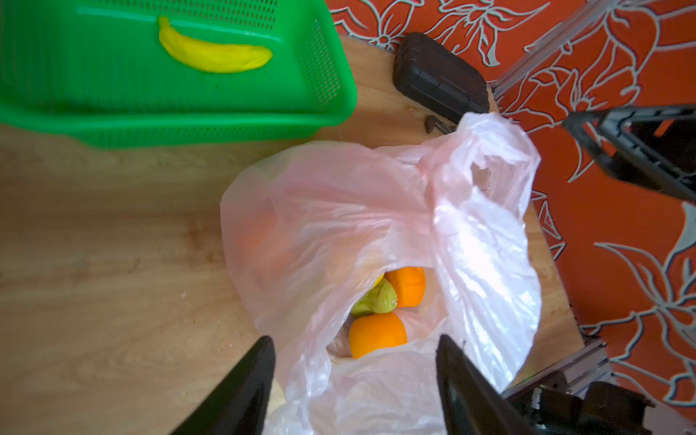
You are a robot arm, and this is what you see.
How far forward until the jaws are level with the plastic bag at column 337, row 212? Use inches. 4 in
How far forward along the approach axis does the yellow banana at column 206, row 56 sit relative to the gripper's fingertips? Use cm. 35 cm
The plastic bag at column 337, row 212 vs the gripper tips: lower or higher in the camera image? higher
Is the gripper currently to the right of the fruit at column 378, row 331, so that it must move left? no
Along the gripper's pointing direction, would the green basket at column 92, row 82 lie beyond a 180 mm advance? yes
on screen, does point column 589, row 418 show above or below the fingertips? below
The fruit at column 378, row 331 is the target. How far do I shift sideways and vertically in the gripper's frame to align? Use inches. 1 in to the right, then 7 in down
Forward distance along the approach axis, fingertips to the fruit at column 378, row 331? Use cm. 15 cm
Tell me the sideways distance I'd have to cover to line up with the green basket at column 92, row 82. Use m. 0.32 m to the left
